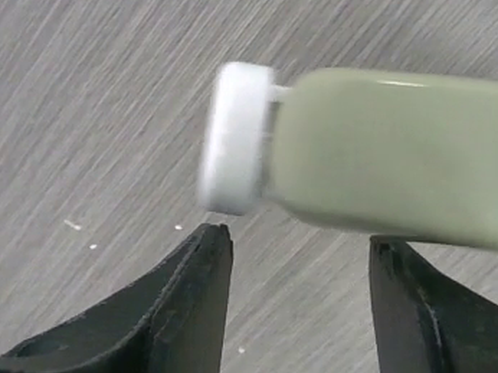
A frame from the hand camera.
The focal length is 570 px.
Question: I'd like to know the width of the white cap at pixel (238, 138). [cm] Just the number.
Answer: 1.1

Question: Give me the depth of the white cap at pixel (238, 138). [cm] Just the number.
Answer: 9.9

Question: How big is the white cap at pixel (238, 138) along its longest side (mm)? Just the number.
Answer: 28

